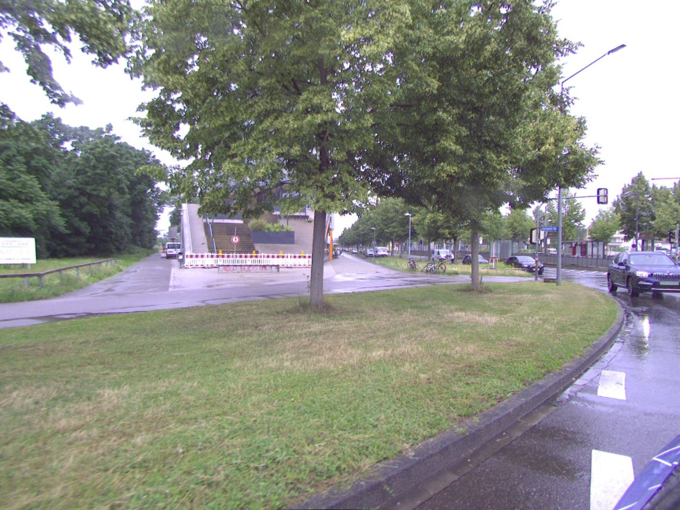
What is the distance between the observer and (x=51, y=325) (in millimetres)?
8110

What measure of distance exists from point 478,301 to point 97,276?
679 inches

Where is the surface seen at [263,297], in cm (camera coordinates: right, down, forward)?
(-249, 132, 1373)

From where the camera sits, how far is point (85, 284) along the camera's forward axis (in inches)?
653

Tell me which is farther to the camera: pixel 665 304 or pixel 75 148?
pixel 75 148

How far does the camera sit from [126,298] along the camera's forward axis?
12481 millimetres

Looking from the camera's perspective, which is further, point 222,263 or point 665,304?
point 222,263

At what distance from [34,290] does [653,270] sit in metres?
20.1

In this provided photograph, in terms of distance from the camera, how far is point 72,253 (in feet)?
154

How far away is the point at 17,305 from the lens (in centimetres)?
1075

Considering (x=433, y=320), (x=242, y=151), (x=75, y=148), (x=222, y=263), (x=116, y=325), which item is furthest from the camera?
(x=75, y=148)

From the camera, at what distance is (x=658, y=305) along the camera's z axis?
15.2 meters

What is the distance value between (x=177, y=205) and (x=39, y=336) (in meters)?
3.39

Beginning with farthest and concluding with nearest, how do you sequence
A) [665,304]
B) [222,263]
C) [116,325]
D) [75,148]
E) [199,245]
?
[75,148] > [199,245] > [222,263] > [665,304] > [116,325]

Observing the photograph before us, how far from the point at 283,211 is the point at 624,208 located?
73.3 m

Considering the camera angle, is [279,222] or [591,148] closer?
[591,148]

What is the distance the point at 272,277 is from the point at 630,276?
1650 centimetres

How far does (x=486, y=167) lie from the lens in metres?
9.42

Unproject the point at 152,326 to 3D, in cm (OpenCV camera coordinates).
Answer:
(-374, 137, 831)

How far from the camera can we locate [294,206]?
783 cm

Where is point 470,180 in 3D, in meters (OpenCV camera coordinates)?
(3.19, -1.75, 10.43)

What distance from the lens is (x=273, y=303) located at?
476 inches

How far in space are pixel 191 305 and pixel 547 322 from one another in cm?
861
